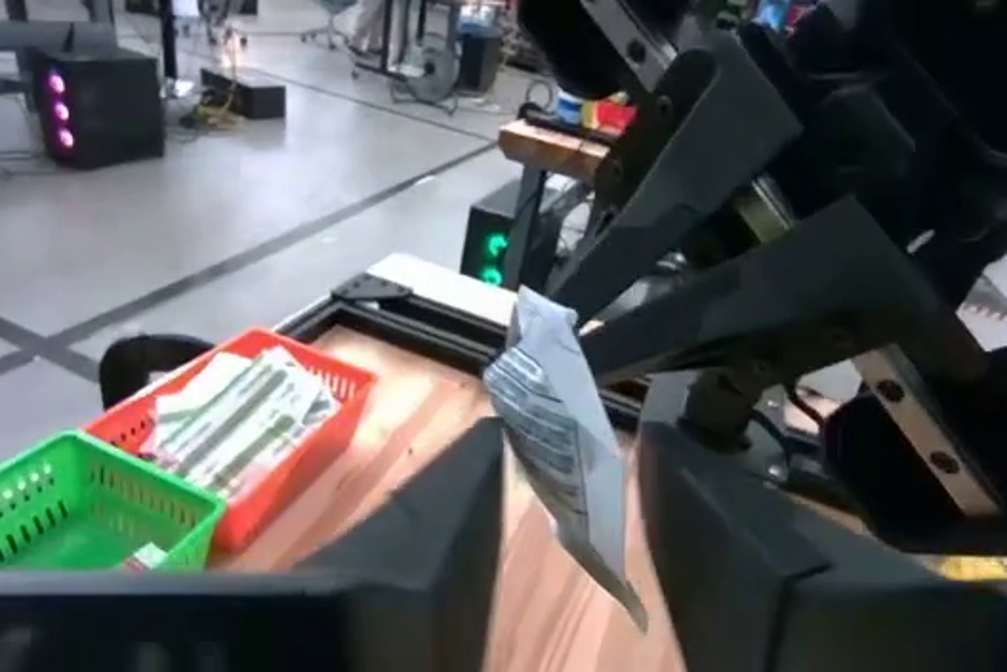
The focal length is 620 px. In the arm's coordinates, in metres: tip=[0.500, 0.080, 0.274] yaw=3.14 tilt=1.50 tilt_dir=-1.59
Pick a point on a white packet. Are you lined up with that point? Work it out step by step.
White packet: at (538, 378)
Where the gripper would land, going straight down: (579, 456)
Gap right in the picture ≈ -0.010 m
Gap up in the picture ≈ 0.003 m
Picture right, in the arm's axes = (cos(yaw), sin(yaw)) = (cos(3.14), sin(3.14)) = (-1.000, 0.002)
Picture up, in the arm's axes = (-sin(yaw), cos(yaw)) = (-0.002, -1.000)
Move = gap right · picture right + gap up · picture up = -0.010 · (-1.000, 0.002) + 0.003 · (-0.002, -1.000) = (0.010, -0.003) m
New position = tip + move = (0.500, 0.080) + (0.010, -0.003) = (0.510, 0.077) m
Distance to move = √(0.010² + (-0.003)²) = 0.010 m
Lined up (within 0.02 m)? 0.010 < 0.02, so yes
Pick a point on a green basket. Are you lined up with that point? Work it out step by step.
Green basket: at (75, 503)
Where the gripper would land, going straight down: (579, 456)
Gap right in the picture ≈ -0.226 m
Gap up in the picture ≈ 0.191 m (measured parallel to the ground, though from here the point appears below the landing spot)
Picture right, in the arm's axes = (cos(yaw), sin(yaw)) = (cos(3.14), sin(3.14)) = (-1.000, 0.002)
Picture up, in the arm's axes = (-sin(yaw), cos(yaw)) = (-0.002, -1.000)
Move = gap right · picture right + gap up · picture up = -0.226 · (-1.000, 0.002) + 0.191 · (-0.002, -1.000) = (0.226, -0.191) m
New position = tip + move = (0.500, 0.080) + (0.226, -0.191) = (0.726, -0.111) m
Distance to move = √(0.226² + (-0.191)²) = 0.296 m
Lined up (within 0.02 m)? 0.296 ≥ 0.02, so no
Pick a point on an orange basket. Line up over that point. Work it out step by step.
Orange basket: at (123, 428)
Where the gripper would land, going straight down: (579, 456)
Gap right in the picture ≈ -0.216 m
Gap up in the picture ≈ 0.223 m
Picture right, in the arm's axes = (cos(yaw), sin(yaw)) = (cos(3.14), sin(3.14)) = (-1.000, 0.002)
Picture up, in the arm's axes = (-sin(yaw), cos(yaw)) = (-0.002, -1.000)
Move = gap right · picture right + gap up · picture up = -0.216 · (-1.000, 0.002) + 0.223 · (-0.002, -1.000) = (0.216, -0.223) m
New position = tip + move = (0.500, 0.080) + (0.216, -0.223) = (0.716, -0.143) m
Distance to move = √(0.216² + (-0.223)²) = 0.310 m
Lined up to begin with (within 0.02 m)? 0.310 ≥ 0.02, so no
